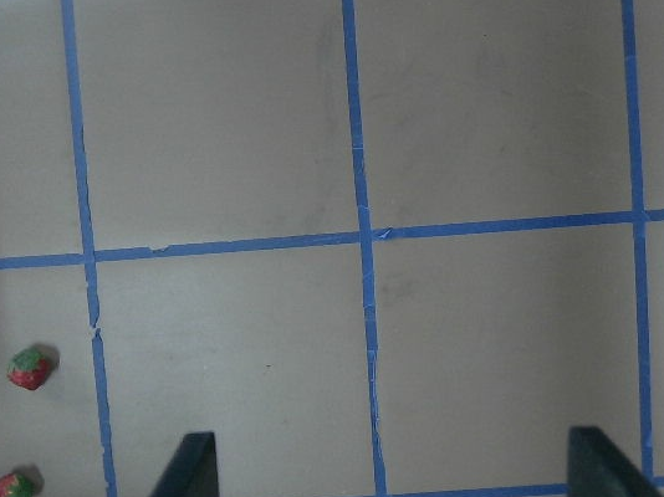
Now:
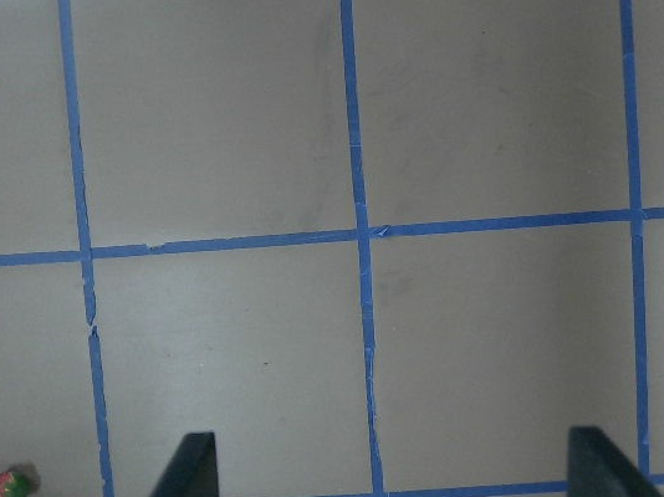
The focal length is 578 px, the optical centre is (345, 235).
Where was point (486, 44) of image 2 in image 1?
[488, 46]
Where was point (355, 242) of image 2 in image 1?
[357, 245]
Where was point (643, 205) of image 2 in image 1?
[645, 207]
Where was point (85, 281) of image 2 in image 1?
[88, 284]
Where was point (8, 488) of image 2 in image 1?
[11, 491]
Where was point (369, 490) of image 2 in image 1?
[372, 492]
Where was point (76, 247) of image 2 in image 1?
[79, 250]
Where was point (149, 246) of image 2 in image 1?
[152, 249]
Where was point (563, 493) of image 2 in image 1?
[565, 495]
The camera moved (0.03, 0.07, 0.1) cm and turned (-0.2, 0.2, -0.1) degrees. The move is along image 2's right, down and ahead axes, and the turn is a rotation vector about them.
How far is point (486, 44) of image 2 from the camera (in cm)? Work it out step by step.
Match in image 1: (488, 46)
Lens distortion: small
With the camera's turn undone = (488, 46) rotated by (0.2, -0.2, 0.1) degrees = (486, 44)
Disparity in x = 486 - 486 = 0 px, too small to triangulate
Depth ≈ 49.3 cm
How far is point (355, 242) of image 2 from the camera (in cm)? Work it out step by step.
Match in image 1: (357, 245)
Lens distortion: small
With the camera's turn undone = (357, 245) rotated by (0.2, -0.2, 0.1) degrees = (355, 243)
Disparity in y = 243 - 242 = 1 px, too small to triangulate
Depth ≈ 50.3 cm
